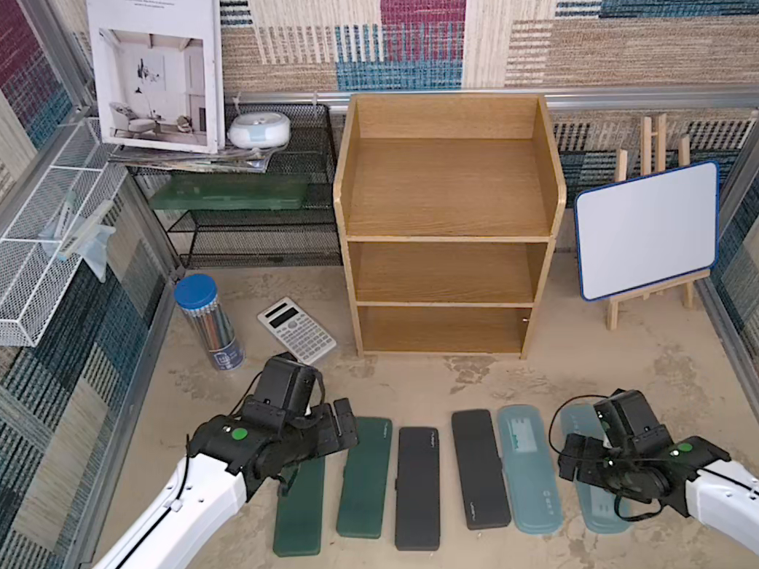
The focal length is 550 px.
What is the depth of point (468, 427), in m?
0.96
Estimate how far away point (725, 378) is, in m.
1.04
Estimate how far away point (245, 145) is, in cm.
88.3
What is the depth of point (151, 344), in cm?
116.3
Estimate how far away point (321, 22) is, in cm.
86.8
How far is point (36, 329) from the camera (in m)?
0.69
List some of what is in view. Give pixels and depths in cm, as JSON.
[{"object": "black wire rack", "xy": [204, 239], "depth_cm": 120.9}, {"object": "green tray on rack", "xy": [180, 191], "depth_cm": 100.9}, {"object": "small whiteboard on easel", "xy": [634, 234], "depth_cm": 100.5}, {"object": "white Inedia magazine", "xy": [155, 7], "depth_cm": 77.2}, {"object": "white round device", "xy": [251, 129], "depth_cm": 89.1}, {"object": "white calculator", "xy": [284, 318], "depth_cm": 112.2}]
